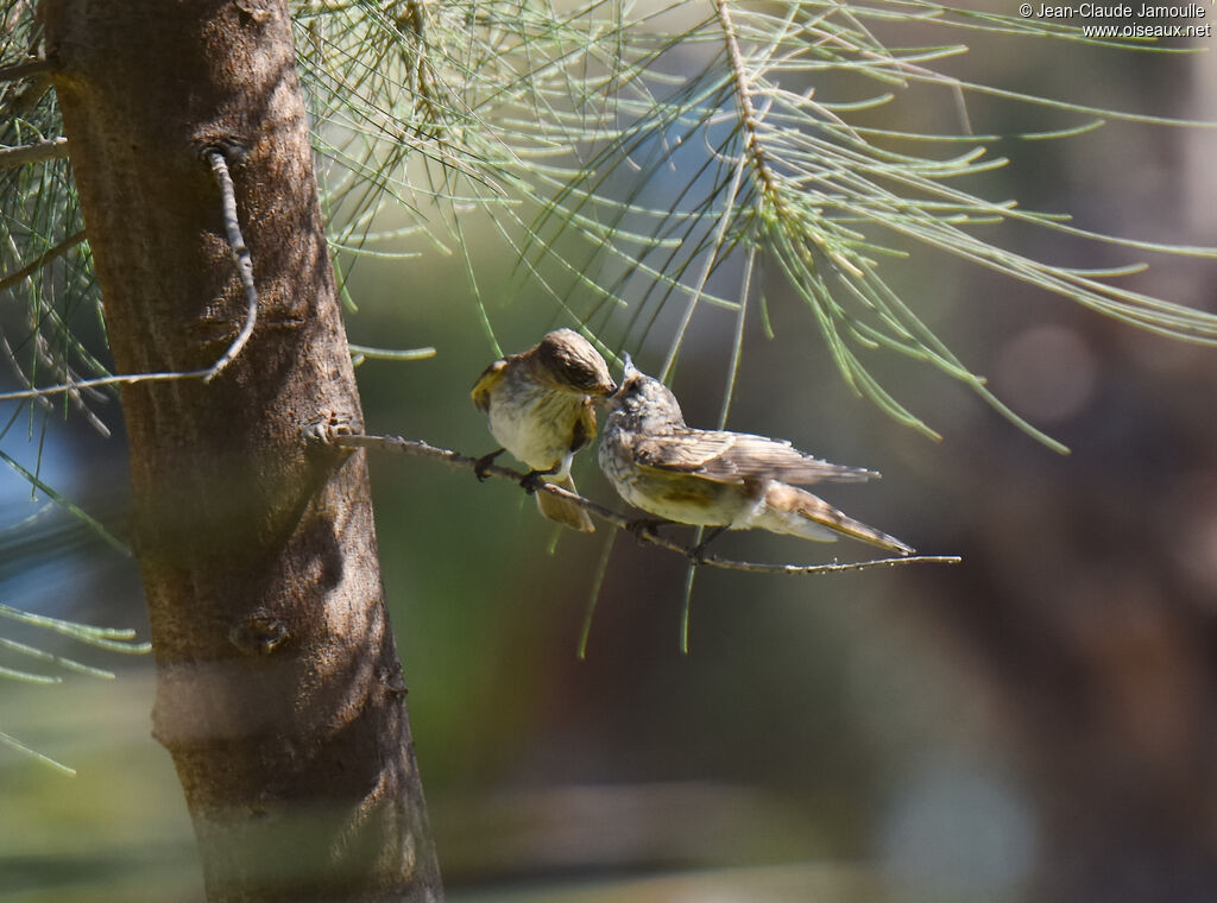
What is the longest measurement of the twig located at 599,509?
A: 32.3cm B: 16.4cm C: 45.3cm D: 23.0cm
D
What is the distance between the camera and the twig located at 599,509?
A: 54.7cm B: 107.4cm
A
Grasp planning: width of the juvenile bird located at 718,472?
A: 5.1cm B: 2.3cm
A
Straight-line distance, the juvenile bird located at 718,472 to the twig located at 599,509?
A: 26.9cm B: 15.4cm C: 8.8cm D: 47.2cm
C
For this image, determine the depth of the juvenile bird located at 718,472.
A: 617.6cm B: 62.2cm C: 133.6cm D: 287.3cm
B
